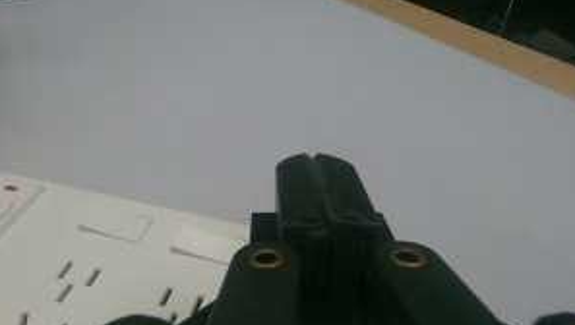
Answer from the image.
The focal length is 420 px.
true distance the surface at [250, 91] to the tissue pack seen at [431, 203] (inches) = Not in this picture.
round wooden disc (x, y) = Not in this picture.
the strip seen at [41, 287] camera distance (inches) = 6
